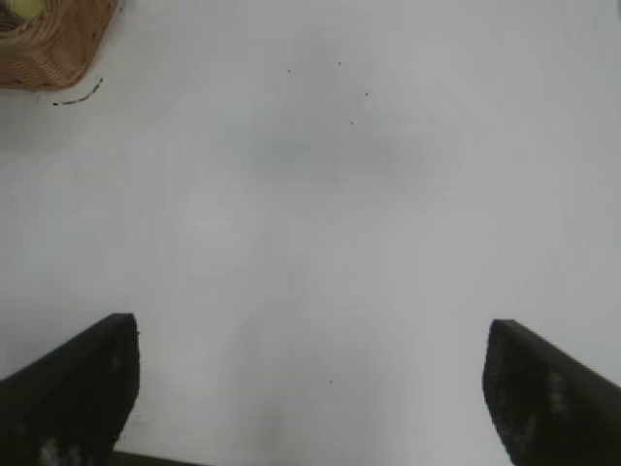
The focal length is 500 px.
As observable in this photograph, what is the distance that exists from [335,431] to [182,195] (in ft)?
0.677

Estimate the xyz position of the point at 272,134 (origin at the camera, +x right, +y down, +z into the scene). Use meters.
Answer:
(-0.035, -0.074, 0.419)

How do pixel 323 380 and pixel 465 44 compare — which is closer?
pixel 323 380

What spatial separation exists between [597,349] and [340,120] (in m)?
0.255

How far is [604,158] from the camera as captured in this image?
406 millimetres

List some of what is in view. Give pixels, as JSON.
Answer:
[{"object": "basket", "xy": [44, 58]}]

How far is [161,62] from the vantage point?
458 millimetres

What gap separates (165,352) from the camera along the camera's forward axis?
0.331 metres

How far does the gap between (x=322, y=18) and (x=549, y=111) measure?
0.225 m

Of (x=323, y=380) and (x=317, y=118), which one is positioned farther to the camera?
(x=317, y=118)

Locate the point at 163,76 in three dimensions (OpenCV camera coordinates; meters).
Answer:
(-0.135, -0.131, 0.450)

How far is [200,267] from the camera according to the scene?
36.1 centimetres

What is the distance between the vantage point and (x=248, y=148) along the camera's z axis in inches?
16.25

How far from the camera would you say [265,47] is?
0.467m

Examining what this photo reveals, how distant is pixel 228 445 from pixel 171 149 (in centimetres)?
23.3

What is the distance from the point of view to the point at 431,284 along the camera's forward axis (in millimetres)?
354

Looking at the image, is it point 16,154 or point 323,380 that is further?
point 16,154

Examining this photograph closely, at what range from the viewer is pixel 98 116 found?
42.8 cm
